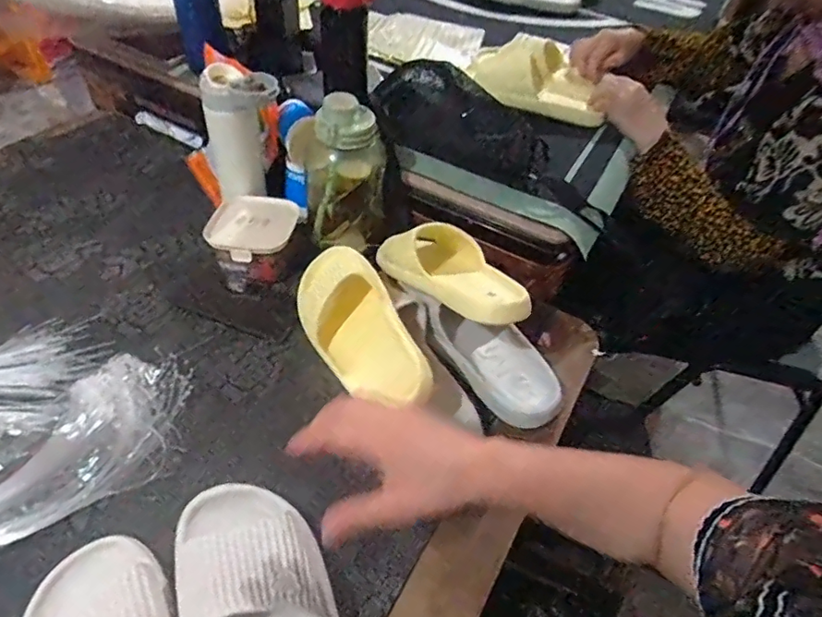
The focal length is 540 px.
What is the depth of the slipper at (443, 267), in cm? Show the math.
Opposite edges: (387, 239), (530, 315)
True size parallel to the image plane ≈ 18.9 cm
Size in the image = √((530 − 387)² + (315 − 239)²) = 162 px
Distance = focal length × true size / size in the image = 540 × 18.9 / 162 = 63.0 cm
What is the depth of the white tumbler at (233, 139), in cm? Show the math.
Opposite edges: (227, 64), (227, 199)
True size parallel to the image plane ≈ 17.8 cm
Size in the image = 199 − 64 = 135 px
Distance = focal length × true size / size in the image = 540 × 17.8 / 135 = 71.2 cm
